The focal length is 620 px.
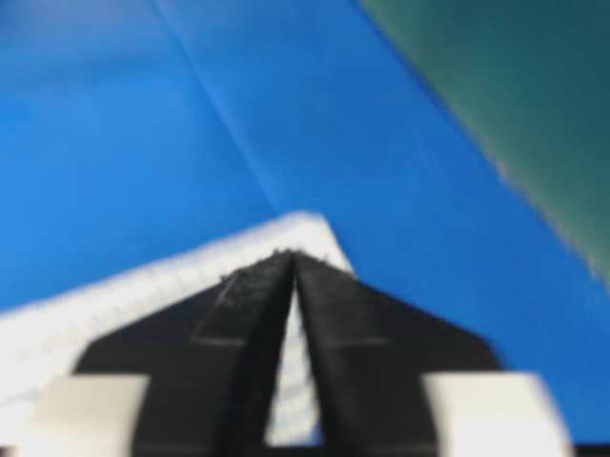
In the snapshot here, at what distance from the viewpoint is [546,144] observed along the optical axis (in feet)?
1.40

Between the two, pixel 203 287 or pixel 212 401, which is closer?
pixel 212 401

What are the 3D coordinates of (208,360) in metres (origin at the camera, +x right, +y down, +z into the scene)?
(-0.012, 0.016, 0.083)

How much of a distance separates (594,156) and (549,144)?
3.3 centimetres

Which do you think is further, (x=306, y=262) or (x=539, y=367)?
(x=539, y=367)

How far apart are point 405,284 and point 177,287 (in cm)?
13.7

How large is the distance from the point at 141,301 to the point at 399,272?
0.512 ft

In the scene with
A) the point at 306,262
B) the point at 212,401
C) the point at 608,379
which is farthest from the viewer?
the point at 608,379

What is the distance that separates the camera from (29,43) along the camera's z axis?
522 mm

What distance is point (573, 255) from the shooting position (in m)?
0.39

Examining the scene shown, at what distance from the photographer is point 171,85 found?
1.597ft

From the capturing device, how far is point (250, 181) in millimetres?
425

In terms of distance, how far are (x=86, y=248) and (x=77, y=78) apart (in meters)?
0.17

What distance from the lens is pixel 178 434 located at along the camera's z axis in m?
0.08

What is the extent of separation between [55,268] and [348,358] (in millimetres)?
339

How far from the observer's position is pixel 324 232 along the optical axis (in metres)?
0.40

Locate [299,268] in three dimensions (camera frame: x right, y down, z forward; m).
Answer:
(0.000, 0.007, 0.135)

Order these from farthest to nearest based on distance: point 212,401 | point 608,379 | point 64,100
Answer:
point 64,100 > point 608,379 > point 212,401

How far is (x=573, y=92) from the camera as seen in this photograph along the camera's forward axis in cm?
39.0

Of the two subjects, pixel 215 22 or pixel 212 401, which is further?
pixel 215 22

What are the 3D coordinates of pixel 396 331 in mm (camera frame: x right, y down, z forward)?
(14, 14, 91)

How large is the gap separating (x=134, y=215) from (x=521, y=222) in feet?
0.83

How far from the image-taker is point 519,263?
1.256 feet
